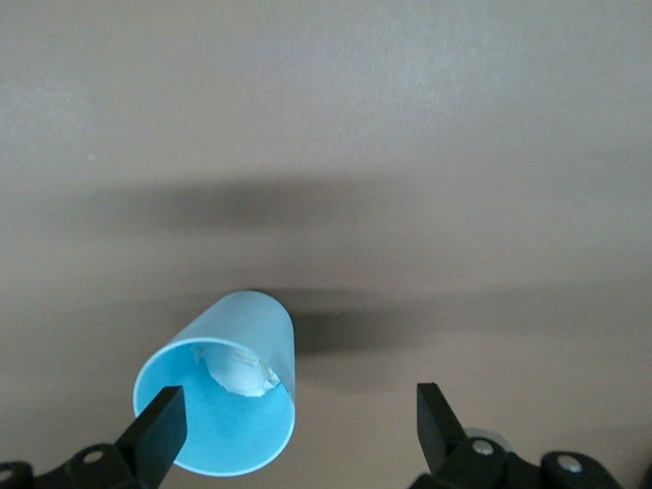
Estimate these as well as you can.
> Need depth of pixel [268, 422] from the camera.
213 mm.
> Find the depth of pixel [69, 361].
271 mm.
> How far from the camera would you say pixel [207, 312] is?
223 mm.
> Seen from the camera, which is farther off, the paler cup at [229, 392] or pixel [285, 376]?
The paler cup at [229, 392].
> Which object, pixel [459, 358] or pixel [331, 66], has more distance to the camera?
Pixel [459, 358].
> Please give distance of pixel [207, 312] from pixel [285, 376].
65 mm.
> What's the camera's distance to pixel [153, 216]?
240 mm.
